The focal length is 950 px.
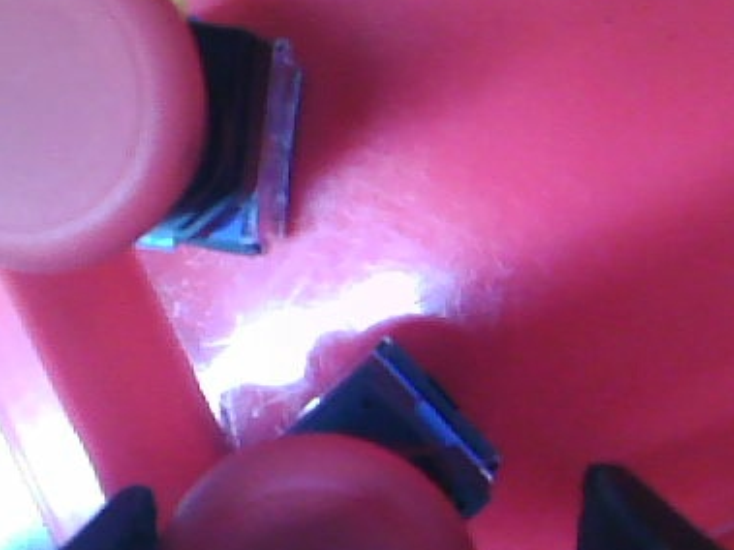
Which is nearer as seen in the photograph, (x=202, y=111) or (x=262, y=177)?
(x=202, y=111)

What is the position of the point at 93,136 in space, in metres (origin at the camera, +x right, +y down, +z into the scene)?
(-0.030, -0.015, 0.105)

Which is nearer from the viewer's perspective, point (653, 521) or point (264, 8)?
point (653, 521)

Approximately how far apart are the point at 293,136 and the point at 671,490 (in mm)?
95

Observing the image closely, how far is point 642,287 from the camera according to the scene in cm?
17.2

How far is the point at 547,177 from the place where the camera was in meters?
0.173

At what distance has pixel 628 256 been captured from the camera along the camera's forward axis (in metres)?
0.172

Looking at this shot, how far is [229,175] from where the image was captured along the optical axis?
0.149 meters

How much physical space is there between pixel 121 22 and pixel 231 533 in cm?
5.6

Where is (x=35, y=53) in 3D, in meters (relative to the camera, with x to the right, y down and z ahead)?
(-0.036, -0.024, 0.104)

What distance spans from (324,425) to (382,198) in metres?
0.047

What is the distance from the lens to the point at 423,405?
0.150 meters

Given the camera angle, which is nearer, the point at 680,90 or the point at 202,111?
the point at 202,111

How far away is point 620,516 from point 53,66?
0.256 ft

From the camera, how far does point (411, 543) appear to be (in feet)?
0.328

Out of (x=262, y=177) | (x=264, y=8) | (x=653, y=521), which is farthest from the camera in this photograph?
(x=264, y=8)

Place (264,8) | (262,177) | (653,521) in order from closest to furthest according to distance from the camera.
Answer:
1. (653,521)
2. (262,177)
3. (264,8)

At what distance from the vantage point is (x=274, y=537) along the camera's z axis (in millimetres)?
100

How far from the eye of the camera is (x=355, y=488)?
0.101 metres

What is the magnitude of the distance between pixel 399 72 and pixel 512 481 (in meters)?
0.078

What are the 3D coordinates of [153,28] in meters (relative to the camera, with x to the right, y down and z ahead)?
(-0.023, -0.027, 0.104)

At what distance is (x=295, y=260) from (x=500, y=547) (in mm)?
66

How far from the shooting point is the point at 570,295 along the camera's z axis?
17.3 centimetres
